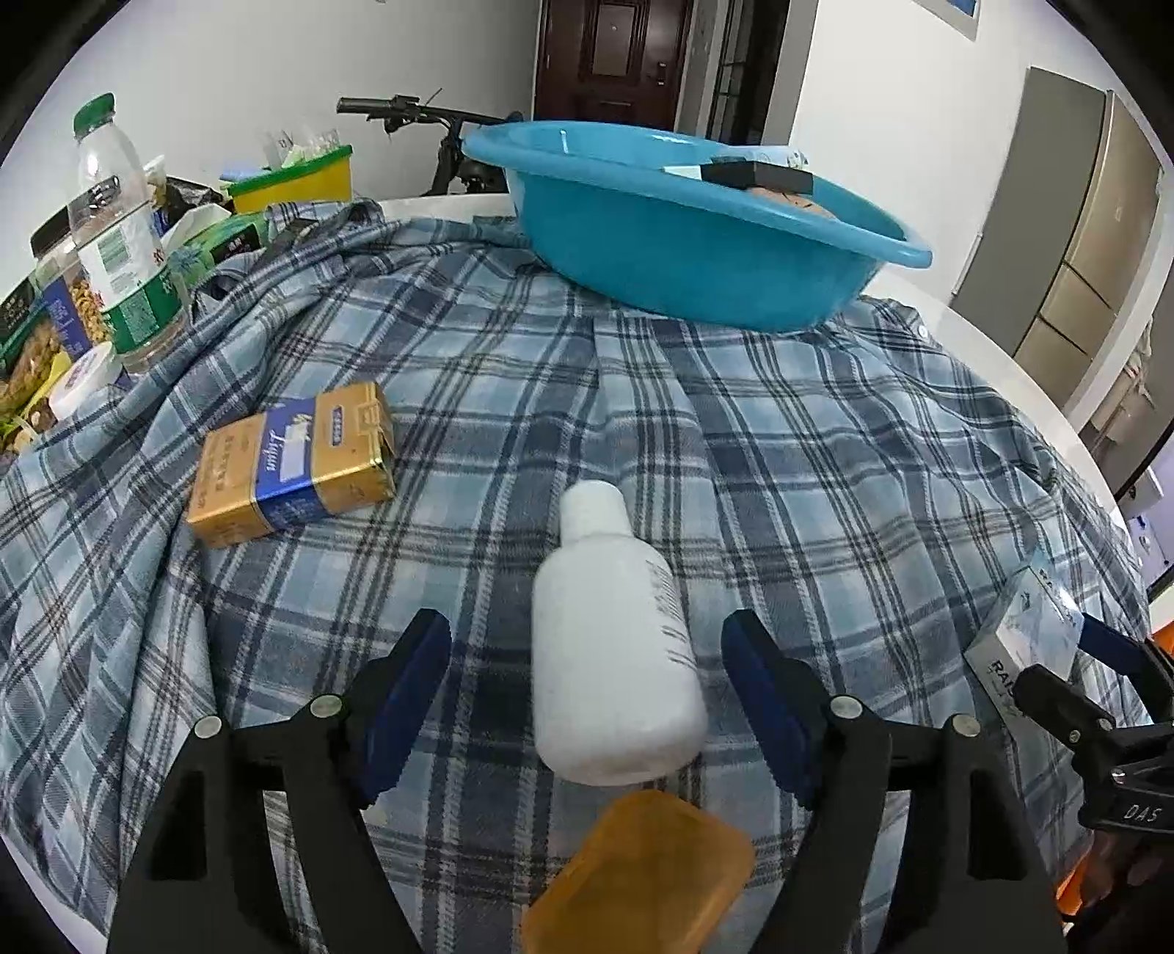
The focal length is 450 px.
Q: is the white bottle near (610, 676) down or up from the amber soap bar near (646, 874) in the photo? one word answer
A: up
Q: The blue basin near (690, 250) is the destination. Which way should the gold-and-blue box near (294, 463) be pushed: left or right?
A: right
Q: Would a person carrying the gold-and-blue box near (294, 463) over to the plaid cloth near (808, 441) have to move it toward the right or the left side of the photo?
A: right
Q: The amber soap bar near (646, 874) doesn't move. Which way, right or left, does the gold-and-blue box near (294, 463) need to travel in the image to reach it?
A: right
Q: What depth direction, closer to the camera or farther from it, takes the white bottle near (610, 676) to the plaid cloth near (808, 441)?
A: farther
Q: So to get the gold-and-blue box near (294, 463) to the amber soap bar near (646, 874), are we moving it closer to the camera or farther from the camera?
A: closer
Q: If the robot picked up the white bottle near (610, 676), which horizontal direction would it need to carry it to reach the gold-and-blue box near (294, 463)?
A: left
